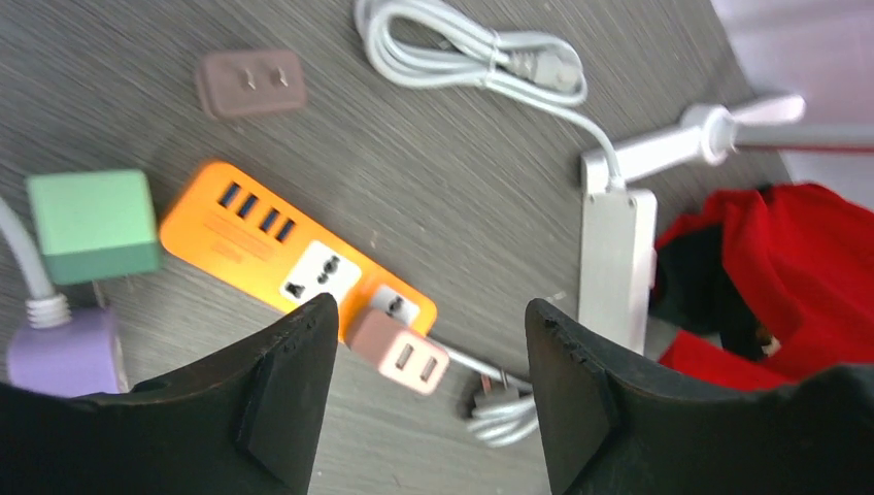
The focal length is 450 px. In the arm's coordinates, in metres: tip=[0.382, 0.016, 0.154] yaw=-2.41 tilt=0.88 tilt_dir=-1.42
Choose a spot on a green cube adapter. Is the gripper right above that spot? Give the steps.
Green cube adapter: at (92, 210)
Where the gripper would land: (321, 254)
Gap right in the picture ≈ -0.096 m
Gap up in the picture ≈ 0.028 m
Picture right, in the arm's axes = (cos(yaw), sin(yaw)) = (cos(-2.41), sin(-2.41)) = (-0.744, -0.668)
Picture up, in the arm's axes = (-sin(yaw), cos(yaw)) = (0.668, -0.744)
Move = gap right × picture right + gap up × picture up = -0.096 × (-0.744, -0.668) + 0.028 × (0.668, -0.744) = (0.090, 0.043) m
Goal = tip + move = (0.382, 0.016) + (0.090, 0.043) = (0.472, 0.059) m
Distance to move = √(0.090² + 0.043²) = 0.100 m
Lined up (within 0.02 m)? 0.100 ≥ 0.02, so no
